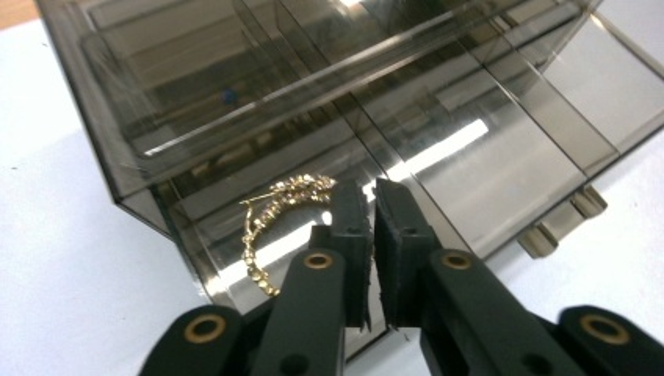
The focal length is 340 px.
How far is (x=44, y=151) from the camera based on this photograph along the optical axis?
20.8 cm

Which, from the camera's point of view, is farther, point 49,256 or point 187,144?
point 49,256

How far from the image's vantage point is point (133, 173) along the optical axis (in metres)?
0.092

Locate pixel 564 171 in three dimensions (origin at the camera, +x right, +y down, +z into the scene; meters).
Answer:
(0.151, -0.011, 0.220)

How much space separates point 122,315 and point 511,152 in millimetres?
248

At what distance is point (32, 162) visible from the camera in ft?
0.672

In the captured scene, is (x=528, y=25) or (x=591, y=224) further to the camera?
(x=591, y=224)

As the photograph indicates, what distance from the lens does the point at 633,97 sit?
0.810 feet

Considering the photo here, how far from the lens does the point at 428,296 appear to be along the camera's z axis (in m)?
0.074

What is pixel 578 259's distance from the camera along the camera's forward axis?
7.76 inches

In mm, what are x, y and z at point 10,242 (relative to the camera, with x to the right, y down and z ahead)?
(-177, 30, 186)

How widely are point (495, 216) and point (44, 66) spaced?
0.316 metres

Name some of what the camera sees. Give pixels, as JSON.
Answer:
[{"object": "gold chain", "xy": [263, 216]}]

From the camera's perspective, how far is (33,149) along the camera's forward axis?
0.682 ft

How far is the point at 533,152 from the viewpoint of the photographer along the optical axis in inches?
8.84

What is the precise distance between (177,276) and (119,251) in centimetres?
3.6

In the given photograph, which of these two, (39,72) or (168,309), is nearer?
(168,309)
